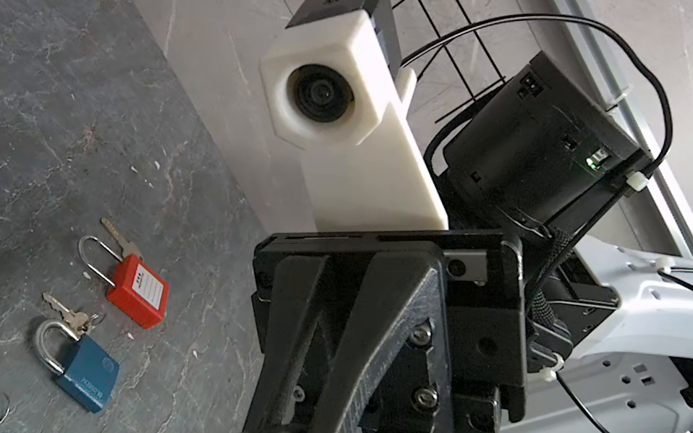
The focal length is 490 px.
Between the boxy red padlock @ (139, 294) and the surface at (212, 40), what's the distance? about 0.470 metres
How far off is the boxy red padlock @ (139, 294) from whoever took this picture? about 0.364 metres
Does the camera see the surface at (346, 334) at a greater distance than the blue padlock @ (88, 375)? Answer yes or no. no
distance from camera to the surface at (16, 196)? about 0.318 metres
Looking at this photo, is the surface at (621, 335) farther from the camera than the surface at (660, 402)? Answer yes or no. no
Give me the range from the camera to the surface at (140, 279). about 0.375 metres
